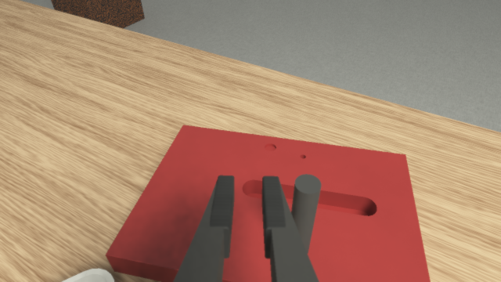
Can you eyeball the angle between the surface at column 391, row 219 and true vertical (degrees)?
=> Around 90 deg.
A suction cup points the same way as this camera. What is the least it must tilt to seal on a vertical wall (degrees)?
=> Around 41 deg.
